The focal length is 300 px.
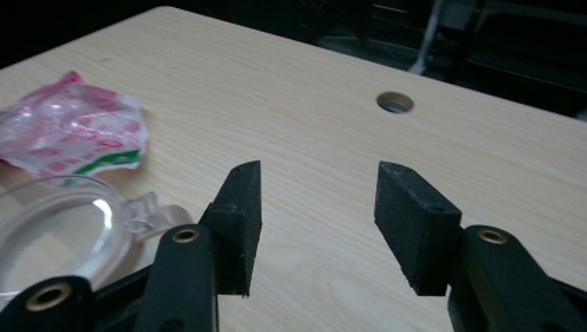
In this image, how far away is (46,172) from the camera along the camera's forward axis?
0.867 feet

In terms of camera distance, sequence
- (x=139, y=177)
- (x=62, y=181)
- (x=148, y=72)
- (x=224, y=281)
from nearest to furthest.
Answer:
(x=224, y=281)
(x=62, y=181)
(x=139, y=177)
(x=148, y=72)

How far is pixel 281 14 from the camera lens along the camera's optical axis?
62.01 inches

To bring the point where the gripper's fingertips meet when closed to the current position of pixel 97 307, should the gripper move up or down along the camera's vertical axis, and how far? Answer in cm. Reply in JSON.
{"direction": "down", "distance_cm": 2.2}

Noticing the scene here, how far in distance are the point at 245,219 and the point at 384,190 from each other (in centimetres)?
4.6

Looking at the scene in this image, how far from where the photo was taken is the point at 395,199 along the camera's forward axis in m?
0.086

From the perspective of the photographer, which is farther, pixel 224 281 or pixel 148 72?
pixel 148 72

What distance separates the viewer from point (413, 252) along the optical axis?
2.98 inches

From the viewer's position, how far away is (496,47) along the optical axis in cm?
94.3

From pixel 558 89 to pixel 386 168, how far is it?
1044 millimetres

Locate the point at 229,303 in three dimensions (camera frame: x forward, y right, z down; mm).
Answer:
(228, -49, 105)

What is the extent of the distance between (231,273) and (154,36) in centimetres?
58.4

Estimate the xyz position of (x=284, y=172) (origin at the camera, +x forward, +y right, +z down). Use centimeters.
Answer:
(31.7, -0.9, 0.7)

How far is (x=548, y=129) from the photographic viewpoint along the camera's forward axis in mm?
361

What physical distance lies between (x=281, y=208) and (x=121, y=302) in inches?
8.87

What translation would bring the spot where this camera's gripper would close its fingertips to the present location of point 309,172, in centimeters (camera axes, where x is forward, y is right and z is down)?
(20.4, 0.8, 0.0)

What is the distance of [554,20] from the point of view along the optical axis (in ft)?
3.322

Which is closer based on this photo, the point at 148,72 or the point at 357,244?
the point at 357,244

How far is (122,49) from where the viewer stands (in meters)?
0.510

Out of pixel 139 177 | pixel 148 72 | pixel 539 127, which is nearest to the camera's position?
pixel 139 177

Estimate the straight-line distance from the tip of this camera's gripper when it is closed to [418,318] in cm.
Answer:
17.2

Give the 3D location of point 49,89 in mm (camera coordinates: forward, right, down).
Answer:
(376, -307, -96)

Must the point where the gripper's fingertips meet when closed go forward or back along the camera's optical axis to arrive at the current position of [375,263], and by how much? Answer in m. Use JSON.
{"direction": "forward", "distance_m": 0.136}

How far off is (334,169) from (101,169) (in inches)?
8.70

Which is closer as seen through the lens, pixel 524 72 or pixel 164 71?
pixel 164 71

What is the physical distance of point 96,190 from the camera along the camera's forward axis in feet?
0.604

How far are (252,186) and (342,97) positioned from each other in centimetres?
34.5
